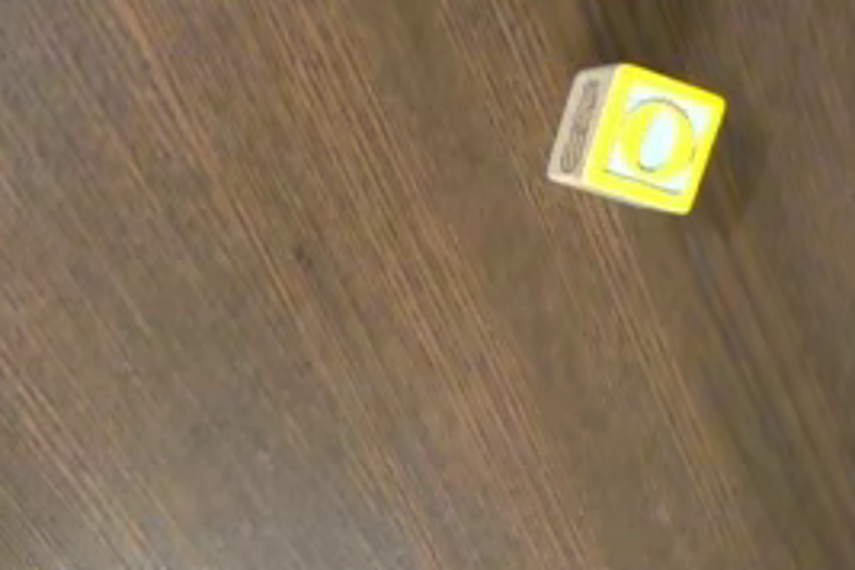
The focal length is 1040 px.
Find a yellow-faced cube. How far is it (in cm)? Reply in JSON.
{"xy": [638, 132], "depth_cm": 25.7}
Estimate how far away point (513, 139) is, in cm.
28.2
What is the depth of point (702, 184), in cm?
29.7
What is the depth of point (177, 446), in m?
0.286
